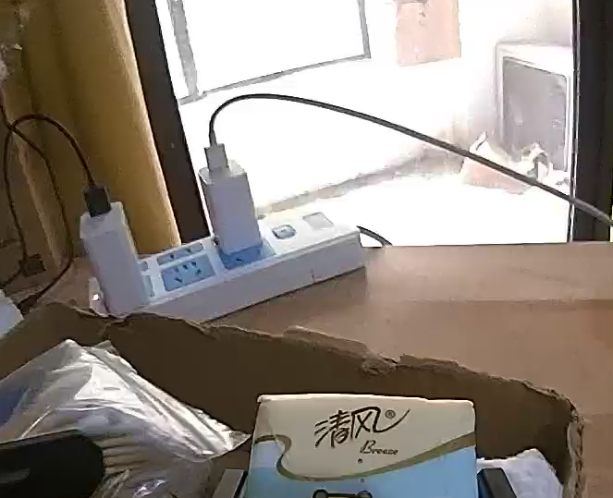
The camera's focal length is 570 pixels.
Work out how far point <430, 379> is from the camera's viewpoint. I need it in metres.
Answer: 0.185 metres
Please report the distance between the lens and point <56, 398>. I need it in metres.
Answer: 0.150 metres
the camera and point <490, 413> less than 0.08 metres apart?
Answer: no
